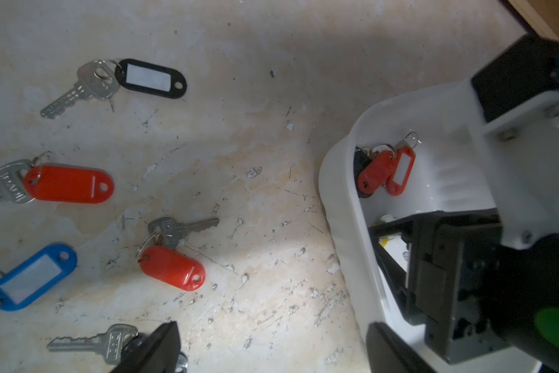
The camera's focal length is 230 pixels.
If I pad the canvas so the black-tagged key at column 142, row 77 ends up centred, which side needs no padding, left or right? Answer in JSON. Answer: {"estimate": "right"}
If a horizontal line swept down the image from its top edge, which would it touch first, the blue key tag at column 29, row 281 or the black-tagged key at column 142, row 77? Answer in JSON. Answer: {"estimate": "the black-tagged key"}
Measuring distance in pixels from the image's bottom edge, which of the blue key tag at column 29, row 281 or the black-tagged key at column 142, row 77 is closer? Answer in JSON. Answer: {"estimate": "the blue key tag"}
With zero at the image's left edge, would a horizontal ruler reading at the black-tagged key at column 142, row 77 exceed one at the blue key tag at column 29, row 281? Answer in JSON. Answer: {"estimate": "yes"}
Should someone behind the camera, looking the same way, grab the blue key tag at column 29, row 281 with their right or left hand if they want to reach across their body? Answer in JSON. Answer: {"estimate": "right"}
